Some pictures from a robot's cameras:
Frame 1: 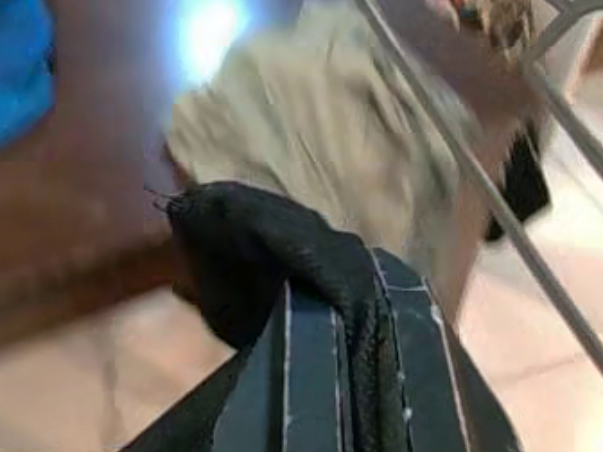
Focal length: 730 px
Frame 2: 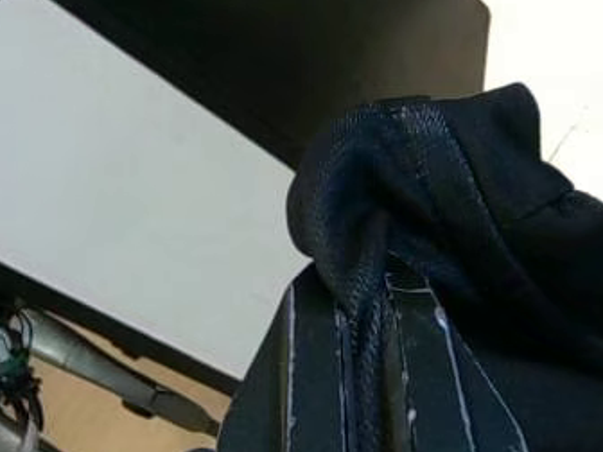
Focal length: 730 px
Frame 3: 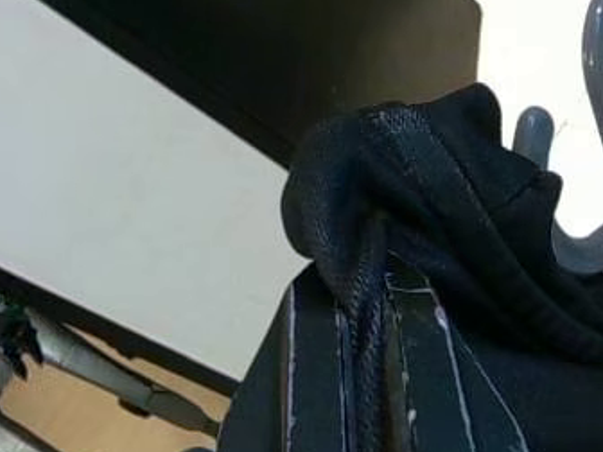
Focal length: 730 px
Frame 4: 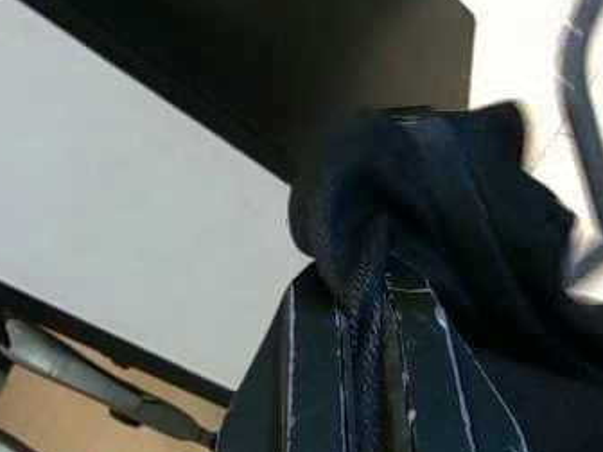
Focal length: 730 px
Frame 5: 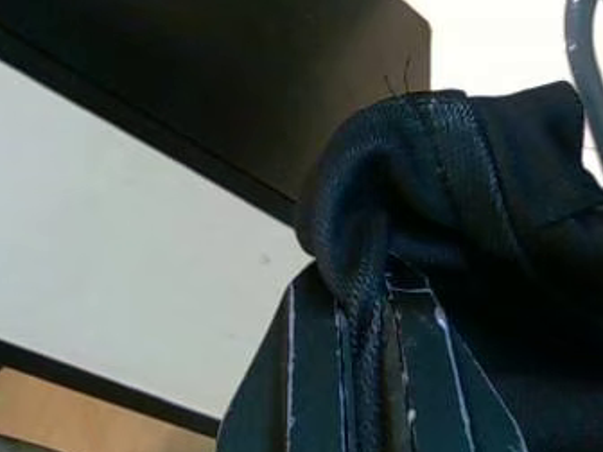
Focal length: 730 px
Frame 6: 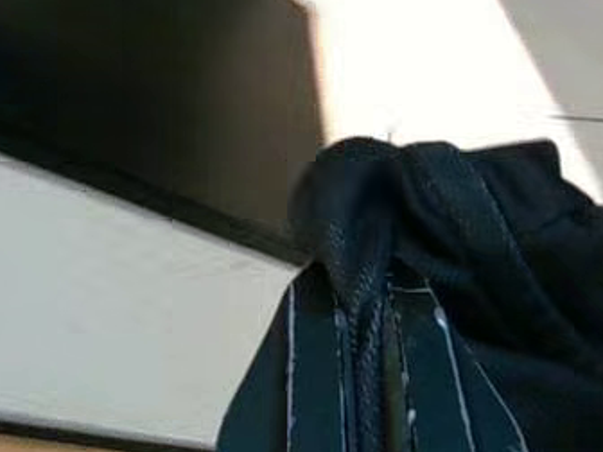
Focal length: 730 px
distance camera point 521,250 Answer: Approx. 11.1 centimetres.
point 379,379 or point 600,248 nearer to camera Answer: Point 379,379.
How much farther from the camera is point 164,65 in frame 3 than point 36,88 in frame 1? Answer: 60.1 centimetres.
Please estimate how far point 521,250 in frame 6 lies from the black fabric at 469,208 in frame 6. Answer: Approx. 1.3 centimetres.
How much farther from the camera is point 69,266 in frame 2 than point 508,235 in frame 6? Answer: 89.3 centimetres.
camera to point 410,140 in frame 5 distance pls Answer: Approx. 9.7 centimetres.
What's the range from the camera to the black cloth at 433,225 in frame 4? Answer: Approx. 10.5 centimetres.
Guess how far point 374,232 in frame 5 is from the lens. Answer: Approx. 9.4 centimetres.
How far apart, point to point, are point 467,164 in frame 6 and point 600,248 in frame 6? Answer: Approx. 3.0 centimetres.
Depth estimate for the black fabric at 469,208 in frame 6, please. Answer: Approx. 10.4 centimetres.
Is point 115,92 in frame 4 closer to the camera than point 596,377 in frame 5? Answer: No.
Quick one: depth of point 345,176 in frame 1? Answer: Approx. 37.5 centimetres.
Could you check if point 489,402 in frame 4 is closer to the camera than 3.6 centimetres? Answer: No.
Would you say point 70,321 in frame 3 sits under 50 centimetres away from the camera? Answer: No.
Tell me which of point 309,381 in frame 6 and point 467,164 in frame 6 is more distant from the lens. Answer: Point 467,164 in frame 6.
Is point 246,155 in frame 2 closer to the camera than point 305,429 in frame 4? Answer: No.
